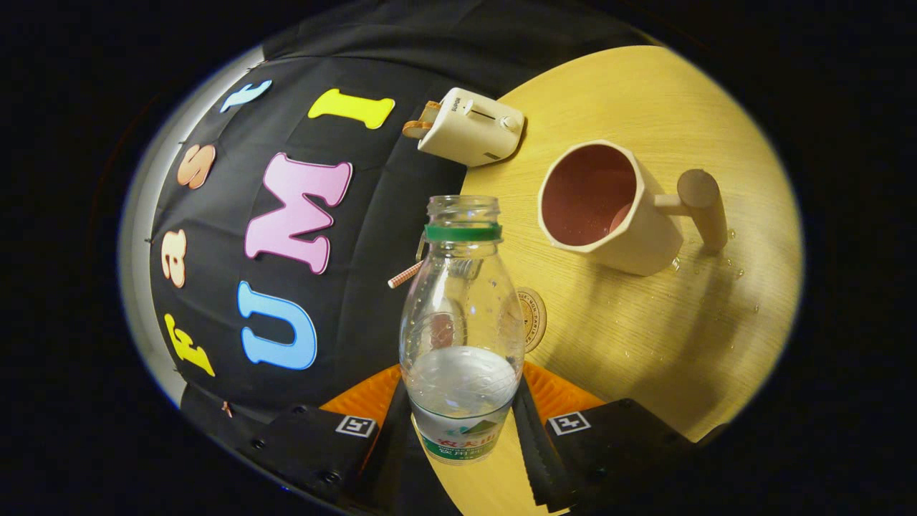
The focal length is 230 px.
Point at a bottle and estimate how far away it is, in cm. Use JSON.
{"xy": [463, 341], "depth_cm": 8.8}
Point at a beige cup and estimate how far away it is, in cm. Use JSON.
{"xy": [606, 208], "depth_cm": 17.5}
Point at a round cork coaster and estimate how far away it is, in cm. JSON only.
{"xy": [530, 299], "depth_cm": 28.5}
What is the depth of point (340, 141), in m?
0.54
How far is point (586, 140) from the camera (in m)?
0.24
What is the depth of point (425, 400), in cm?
9.1
